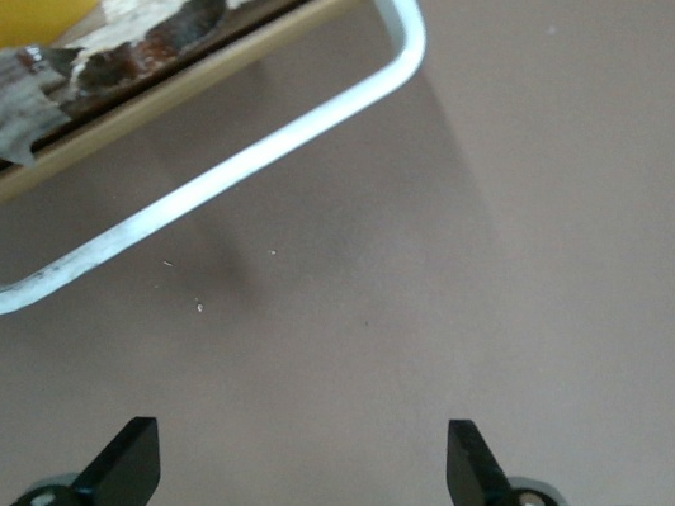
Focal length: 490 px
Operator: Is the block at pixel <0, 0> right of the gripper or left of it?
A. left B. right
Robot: A
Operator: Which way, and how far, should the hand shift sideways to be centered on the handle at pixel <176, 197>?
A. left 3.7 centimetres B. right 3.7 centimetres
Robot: A
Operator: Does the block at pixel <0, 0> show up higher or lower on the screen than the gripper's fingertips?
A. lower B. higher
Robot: B
